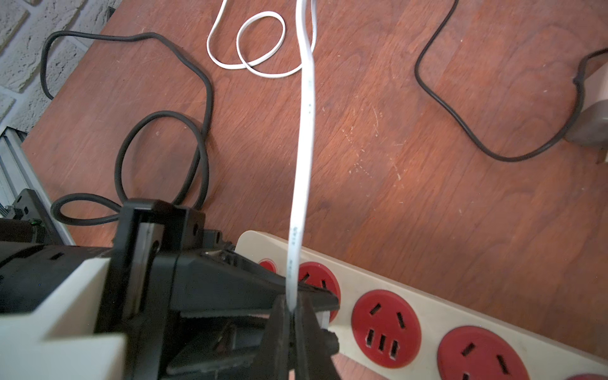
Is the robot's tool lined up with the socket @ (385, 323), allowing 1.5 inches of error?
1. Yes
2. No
2
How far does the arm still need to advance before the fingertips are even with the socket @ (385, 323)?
0.012 meters.
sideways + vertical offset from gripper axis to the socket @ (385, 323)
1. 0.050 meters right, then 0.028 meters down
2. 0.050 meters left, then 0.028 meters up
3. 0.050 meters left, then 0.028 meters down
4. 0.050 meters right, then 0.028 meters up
1
